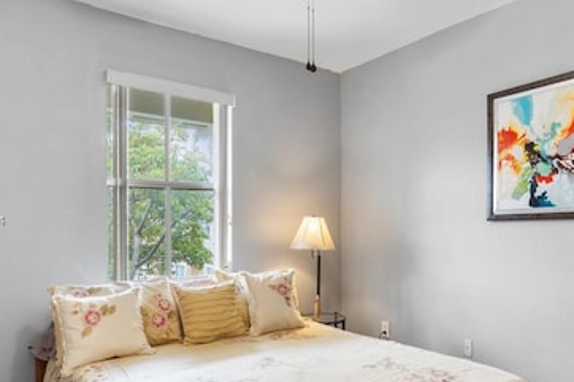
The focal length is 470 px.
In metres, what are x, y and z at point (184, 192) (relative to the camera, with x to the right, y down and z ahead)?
(-0.73, 0.02, 3.45)

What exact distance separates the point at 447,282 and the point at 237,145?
1859 millimetres

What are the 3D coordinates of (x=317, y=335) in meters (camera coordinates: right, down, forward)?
(0.19, 0.87, 2.74)

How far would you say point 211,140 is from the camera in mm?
3595

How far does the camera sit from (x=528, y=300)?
2.75 metres

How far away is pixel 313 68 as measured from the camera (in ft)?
8.83

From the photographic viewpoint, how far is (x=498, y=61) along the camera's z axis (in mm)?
3013

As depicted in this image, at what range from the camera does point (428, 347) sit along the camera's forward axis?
3.33 metres

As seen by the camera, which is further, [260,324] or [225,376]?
[260,324]

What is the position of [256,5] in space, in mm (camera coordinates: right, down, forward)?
(-187, -1163, 3060)

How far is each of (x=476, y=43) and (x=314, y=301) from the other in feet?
7.56

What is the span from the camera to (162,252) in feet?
10.8

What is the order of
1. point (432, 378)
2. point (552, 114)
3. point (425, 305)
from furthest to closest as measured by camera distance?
point (425, 305) → point (552, 114) → point (432, 378)

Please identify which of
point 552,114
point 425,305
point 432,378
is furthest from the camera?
point 425,305

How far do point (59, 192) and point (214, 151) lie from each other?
44.1 inches

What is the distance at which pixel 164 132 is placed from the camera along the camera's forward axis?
338 centimetres

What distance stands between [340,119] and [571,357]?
8.58 ft

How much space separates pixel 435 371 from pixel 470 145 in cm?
174

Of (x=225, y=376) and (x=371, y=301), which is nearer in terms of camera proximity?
(x=225, y=376)

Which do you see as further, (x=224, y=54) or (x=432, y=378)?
(x=224, y=54)

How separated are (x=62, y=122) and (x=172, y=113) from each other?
73 cm

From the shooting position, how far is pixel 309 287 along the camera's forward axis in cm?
395

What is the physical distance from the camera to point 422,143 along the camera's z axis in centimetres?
349
